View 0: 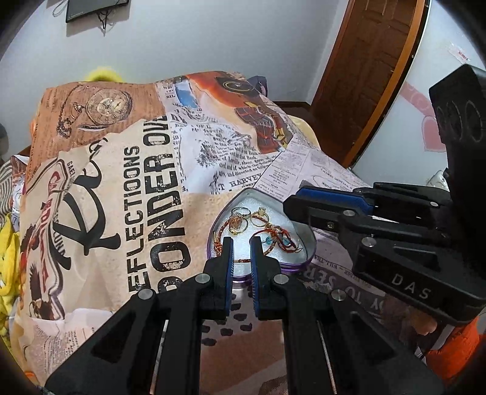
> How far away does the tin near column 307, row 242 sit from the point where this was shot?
About 16.8 centimetres from the camera.
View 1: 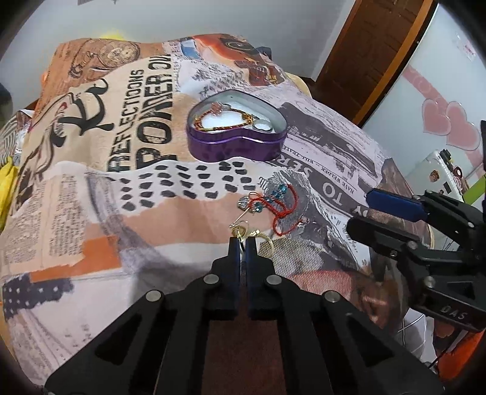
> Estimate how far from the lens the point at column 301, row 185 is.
Roughly 17.1 centimetres from the viewpoint.
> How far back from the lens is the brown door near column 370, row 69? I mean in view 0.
Maybe 112.1 centimetres.
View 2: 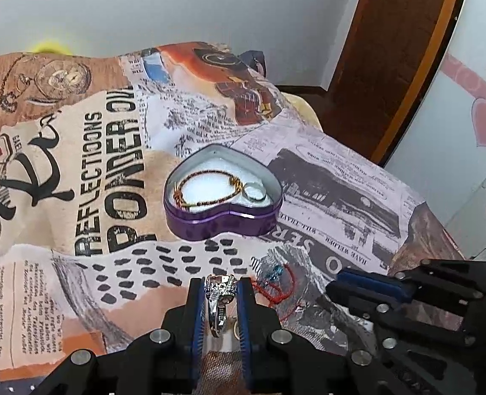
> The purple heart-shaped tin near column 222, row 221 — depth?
It's roughly 21.2 centimetres from the lens.
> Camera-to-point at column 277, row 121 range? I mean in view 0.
About 42.0 centimetres from the camera.
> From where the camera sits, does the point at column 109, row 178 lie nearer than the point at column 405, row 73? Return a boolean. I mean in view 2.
True
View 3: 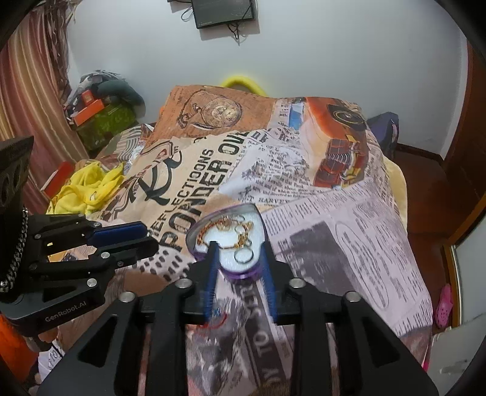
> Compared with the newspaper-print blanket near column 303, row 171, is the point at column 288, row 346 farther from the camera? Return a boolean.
False
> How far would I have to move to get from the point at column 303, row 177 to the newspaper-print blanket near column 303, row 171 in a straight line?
My estimate is 1.0 centimetres.
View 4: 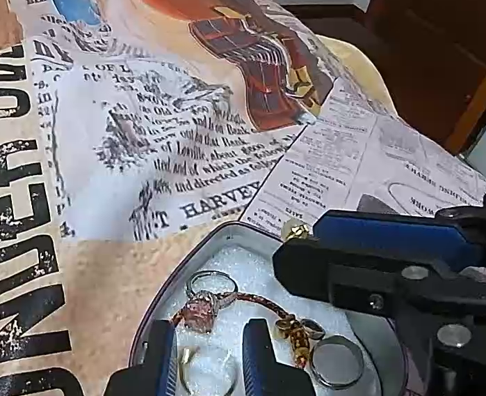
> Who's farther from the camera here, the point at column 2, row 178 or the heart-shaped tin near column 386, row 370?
That's the point at column 2, row 178.
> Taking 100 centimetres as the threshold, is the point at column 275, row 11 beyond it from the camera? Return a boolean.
False
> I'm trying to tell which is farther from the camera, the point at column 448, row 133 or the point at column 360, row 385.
The point at column 448, row 133 sits farther back.
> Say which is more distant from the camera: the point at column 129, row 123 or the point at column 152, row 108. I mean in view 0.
That would be the point at column 152, row 108.
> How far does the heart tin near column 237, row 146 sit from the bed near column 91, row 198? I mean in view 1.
About 13.4 centimetres apart.
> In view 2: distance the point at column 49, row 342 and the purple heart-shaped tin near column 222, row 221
Approximately 15.7 centimetres.
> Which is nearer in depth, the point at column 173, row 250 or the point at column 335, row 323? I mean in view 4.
The point at column 335, row 323, it seems.
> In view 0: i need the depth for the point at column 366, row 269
I'd estimate 6.3 centimetres.
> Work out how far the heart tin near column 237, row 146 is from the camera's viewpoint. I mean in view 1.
The camera is 17.1 centimetres from the heart tin near column 237, row 146.
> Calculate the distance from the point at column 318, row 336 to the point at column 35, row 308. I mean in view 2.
Somewhere around 19.0 centimetres.
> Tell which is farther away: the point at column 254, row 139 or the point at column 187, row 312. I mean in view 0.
The point at column 254, row 139 is the farther one.
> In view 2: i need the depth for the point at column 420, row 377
Its depth is about 7.7 centimetres.
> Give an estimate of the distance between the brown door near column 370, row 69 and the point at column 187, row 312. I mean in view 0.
roughly 199.7 centimetres
